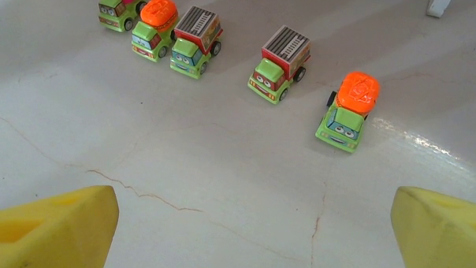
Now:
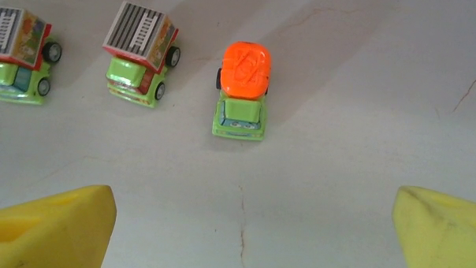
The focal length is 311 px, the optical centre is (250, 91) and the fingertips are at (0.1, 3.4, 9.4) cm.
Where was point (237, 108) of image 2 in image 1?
[346, 115]
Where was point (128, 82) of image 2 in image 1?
[269, 77]
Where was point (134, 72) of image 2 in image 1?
[276, 71]
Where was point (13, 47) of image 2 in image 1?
[203, 34]
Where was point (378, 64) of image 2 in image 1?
[464, 126]
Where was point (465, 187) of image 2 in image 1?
out of view
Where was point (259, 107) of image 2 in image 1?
[362, 121]
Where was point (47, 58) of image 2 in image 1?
[212, 50]
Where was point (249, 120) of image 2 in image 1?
[352, 128]
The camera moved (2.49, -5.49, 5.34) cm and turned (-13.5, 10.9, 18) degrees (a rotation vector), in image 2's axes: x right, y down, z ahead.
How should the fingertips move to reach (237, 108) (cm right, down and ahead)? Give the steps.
In image 1: (346, 115)
Lens distortion: small
Corrected for the turn = (346, 115) rotated by (13.5, -10.9, -18) degrees = (277, 21)
Disparity in y = 21 − 108 = -87 px
Pixels from centre = 21 − 91 = -70 px
Depth = (focal length × move down − pixels from centre × move ahead) ÷ disparity = (311 × (-5.49) − (-70) × 5.34) ÷ (-87) = (-1707.39 − (-373.8)) ÷ (-87) = -1333.59 ÷ (-87) = 15.3 cm
Right of the camera = (x − centre x) × depth ÷ focal length = (237 − 250) × 15.3 ÷ 311 = -0.6 cm
Down from the camera = (y − centre y) × depth ÷ focal length = (108 − 91) × 15.3 ÷ 311 = 0.8 cm
From the fingertips = (right, down, depth) − fingertips = (-0.6, 0.8, 15.3) − (0.1, 3.4, 9.4) = (-0.7, -2.6, 5.9) cm
Between the fingers? no
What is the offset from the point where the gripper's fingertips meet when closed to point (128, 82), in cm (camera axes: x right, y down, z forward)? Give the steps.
In image 1: (269, 77)
Lens distortion: small
Corrected for the turn = (269, 77) rotated by (13.5, -10.9, -18) degrees = (192, 6)
Disparity in y = 6 − 82 = -76 px
Pixels from centre = 6 − 91 = -85 px
Depth = (focal length × move down − pixels from centre × move ahead) ÷ disparity = (311 × (-5.49) − (-85) × 5.34) ÷ (-76) = (-1707.39 − (-453.9)) ÷ (-76) = -1253.49 ÷ (-76) = 16.5 cm
Right of the camera = (x − centre x) × depth ÷ focal length = (128 − 250) × 16.5 ÷ 311 = -6.5 cm
Down from the camera = (y − centre y) × depth ÷ focal length = (82 − 91) × 16.5 ÷ 311 = -0.5 cm
From the fingertips = (right, down, depth) − fingertips = (-6.5, -0.5, 16.5) − (0.1, 3.4, 9.4) = (-6.6, -3.9, 7.1) cm
Between the fingers? no
